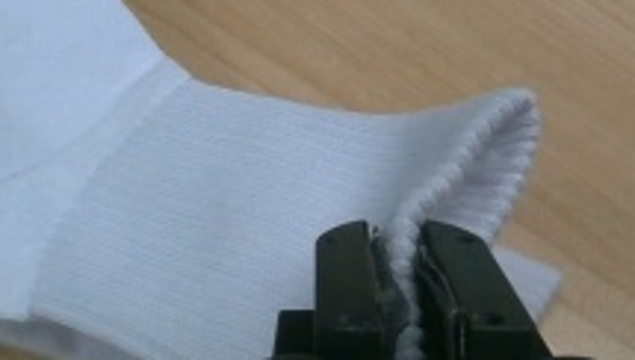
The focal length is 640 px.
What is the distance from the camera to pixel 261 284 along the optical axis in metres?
0.118

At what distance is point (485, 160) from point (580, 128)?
0.063 m

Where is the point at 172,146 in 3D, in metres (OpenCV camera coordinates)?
(-0.037, -0.008, 0.168)

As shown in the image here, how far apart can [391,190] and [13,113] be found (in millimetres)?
114

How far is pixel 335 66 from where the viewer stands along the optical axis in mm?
208

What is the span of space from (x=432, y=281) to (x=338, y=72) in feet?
0.420

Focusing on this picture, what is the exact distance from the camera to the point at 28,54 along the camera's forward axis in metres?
0.190

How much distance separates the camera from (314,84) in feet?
0.675

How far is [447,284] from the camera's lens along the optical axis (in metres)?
0.084

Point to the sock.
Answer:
[202, 213]

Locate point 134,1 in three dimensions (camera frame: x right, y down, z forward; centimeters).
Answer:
(-6.5, -6.4, 23.9)

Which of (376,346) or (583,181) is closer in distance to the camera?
(376,346)

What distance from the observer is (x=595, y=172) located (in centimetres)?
17.4

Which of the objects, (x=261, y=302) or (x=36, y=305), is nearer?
(x=261, y=302)

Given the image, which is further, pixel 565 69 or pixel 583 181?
pixel 565 69

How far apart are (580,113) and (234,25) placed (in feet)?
0.381

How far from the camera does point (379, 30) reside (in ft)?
0.700

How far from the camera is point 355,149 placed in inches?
5.47
